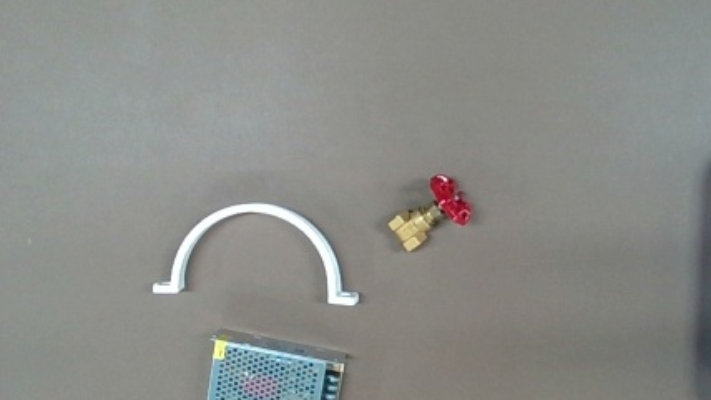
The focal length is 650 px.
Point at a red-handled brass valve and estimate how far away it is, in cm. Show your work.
Pixel: (411, 224)
Opposite edges: (397, 235), (461, 193)
Apparent size = √((461 − 397)² + (235 − 193)²) = 77 px
Real size ≈ 7.1 cm
Depth = focal length × real size / apparent size = 650 × 7.1 / 77 = 59.9 cm
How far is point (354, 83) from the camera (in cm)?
60.4
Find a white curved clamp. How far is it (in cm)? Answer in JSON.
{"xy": [178, 279], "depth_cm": 62.3}
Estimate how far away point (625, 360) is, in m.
0.635
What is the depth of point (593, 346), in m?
0.634
